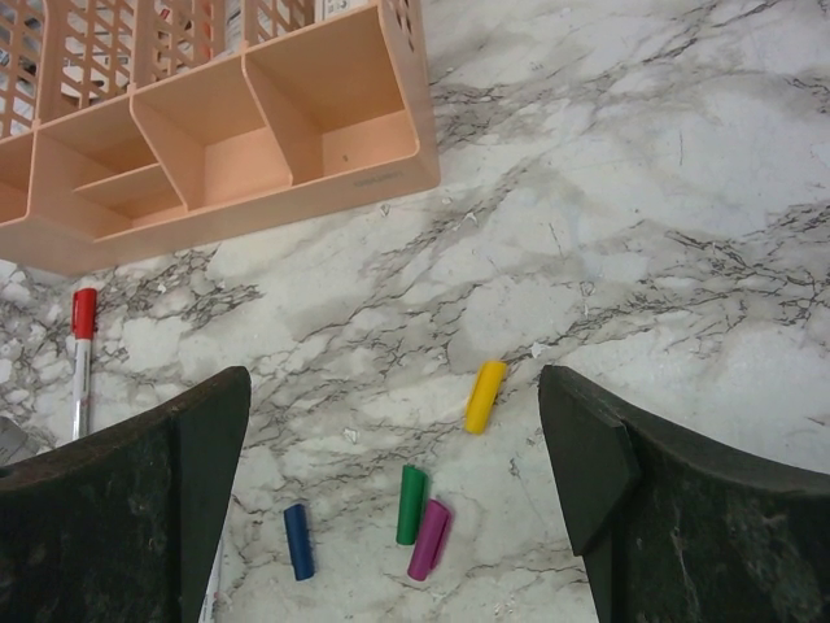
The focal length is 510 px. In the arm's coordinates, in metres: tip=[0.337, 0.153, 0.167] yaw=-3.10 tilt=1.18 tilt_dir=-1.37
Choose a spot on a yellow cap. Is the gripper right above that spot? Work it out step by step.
Yellow cap: pixel (485, 395)
Going straight down, the gripper lands at: (497, 411)
Offset right in the picture ≈ -0.004 m
Offset up in the picture ≈ 0.009 m
Picture right, in the arm's axes = (cos(yaw), sin(yaw)) = (cos(-3.10), sin(-3.10)) = (-0.999, -0.042)
Picture up, in the arm's axes = (-sin(yaw), cos(yaw)) = (0.042, -0.999)
Move = offset right × picture right + offset up × picture up = -0.004 × (-0.999, -0.042) + 0.009 × (0.042, -0.999) = (0.004, -0.009) m
Target = tip + move = (0.337, 0.153) + (0.004, -0.009) = (0.341, 0.144) m
Distance to move = √(0.004² + (-0.009)²) = 0.010 m
Lined up (within 0.02 m)? 0.010 < 0.02, so yes
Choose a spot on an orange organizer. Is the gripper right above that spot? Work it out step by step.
Orange organizer: pixel (298, 169)
Going straight down, the gripper lands at: (497, 411)
Offset right in the picture ≈ -0.107 m
Offset up in the picture ≈ 0.151 m
Picture right, in the arm's axes = (cos(yaw), sin(yaw)) = (cos(-3.10), sin(-3.10)) = (-0.999, -0.042)
Picture up, in the arm's axes = (-sin(yaw), cos(yaw)) = (0.042, -0.999)
Move = offset right × picture right + offset up × picture up = -0.107 × (-0.999, -0.042) + 0.151 × (0.042, -0.999) = (0.113, -0.146) m
Target = tip + move = (0.337, 0.153) + (0.113, -0.146) = (0.450, 0.007) m
Distance to move = √(0.113² + (-0.146)²) = 0.185 m
Lined up (within 0.02 m)? 0.185 ≥ 0.02, so no
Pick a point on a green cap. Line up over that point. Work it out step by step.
Green cap: pixel (413, 504)
Going straight down, the gripper lands at: (497, 411)
Offset right in the picture ≈ -0.047 m
Offset up in the picture ≈ -0.048 m
Picture right, in the arm's axes = (cos(yaw), sin(yaw)) = (cos(-3.10), sin(-3.10)) = (-0.999, -0.042)
Picture up, in the arm's axes = (-sin(yaw), cos(yaw)) = (0.042, -0.999)
Move = offset right × picture right + offset up × picture up = -0.047 × (-0.999, -0.042) + (-0.048) × (0.042, -0.999) = (0.045, 0.050) m
Target = tip + move = (0.337, 0.153) + (0.045, 0.050) = (0.382, 0.203) m
Distance to move = √(0.045² + 0.050²) = 0.067 m
Lined up before moving (within 0.02 m)? 0.067 ≥ 0.02, so no
